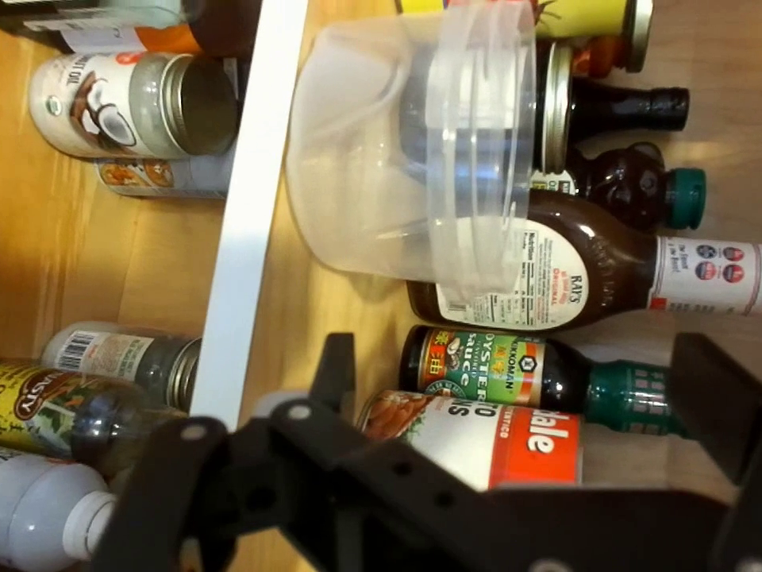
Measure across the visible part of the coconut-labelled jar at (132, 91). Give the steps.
Physical size ≈ 7.2 cm
Opposite edges: (132, 52), (132, 156)
Size in pixels = 156 − 52 = 104 px
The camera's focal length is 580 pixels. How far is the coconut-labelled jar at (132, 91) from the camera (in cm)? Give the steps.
Depth = focal length × physical size / size in pixels = 580 × 7.2 / 104 = 40.2 cm
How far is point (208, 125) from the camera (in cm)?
42.6
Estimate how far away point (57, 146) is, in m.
0.45
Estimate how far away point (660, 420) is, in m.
0.33
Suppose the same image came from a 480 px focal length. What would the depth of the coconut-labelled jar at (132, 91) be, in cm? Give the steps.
Depth = focal length × physical size / size in pixels = 480 × 7.2 / 104 = 33.2 cm
